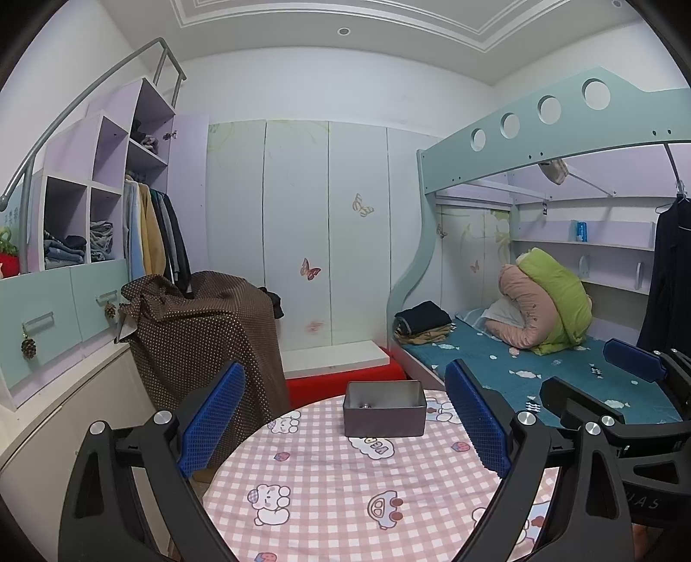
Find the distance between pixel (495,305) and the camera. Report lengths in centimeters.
Roughly 157 cm from the viewpoint.
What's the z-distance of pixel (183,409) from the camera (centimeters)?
Around 8 cm.
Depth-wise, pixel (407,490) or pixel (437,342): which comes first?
Pixel (407,490) is closer.
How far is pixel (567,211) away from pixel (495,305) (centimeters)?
approx 92 cm
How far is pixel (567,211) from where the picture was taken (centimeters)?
Around 138 cm.
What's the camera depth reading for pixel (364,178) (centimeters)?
About 162 cm.
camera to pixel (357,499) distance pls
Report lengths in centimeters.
Roughly 29 cm from the viewpoint.
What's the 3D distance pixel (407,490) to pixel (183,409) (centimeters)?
36 cm or so.
